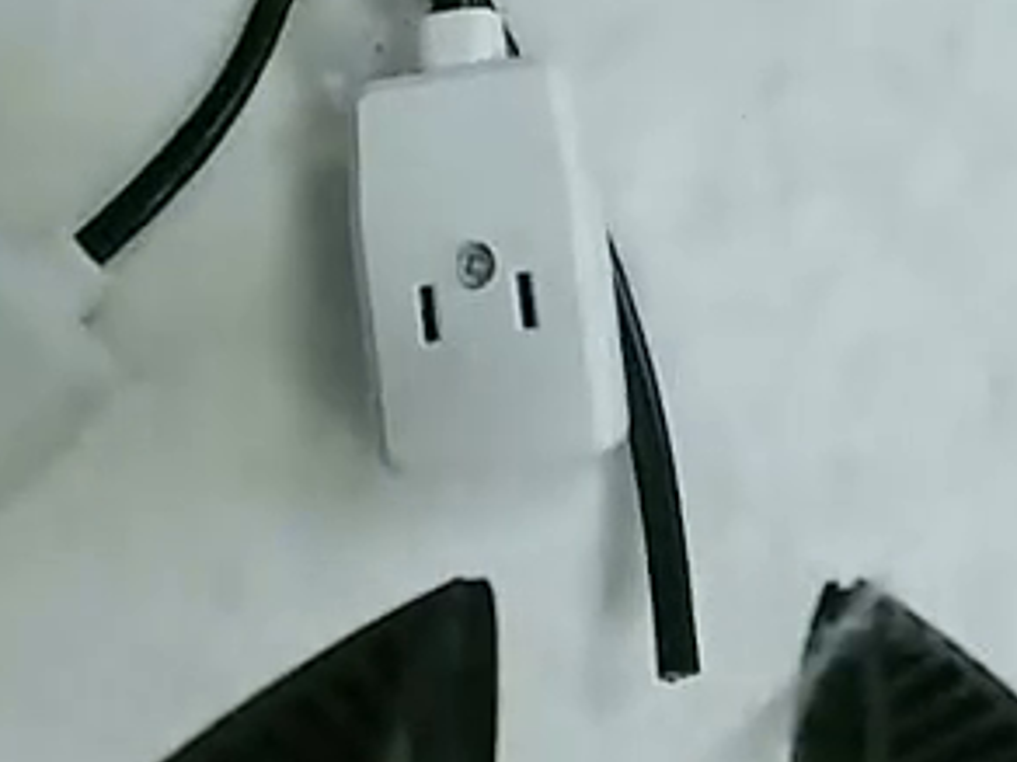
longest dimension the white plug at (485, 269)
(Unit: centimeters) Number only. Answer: 5.4
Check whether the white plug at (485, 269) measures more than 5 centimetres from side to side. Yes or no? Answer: No.
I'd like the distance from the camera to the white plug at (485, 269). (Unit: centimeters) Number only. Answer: 18.9
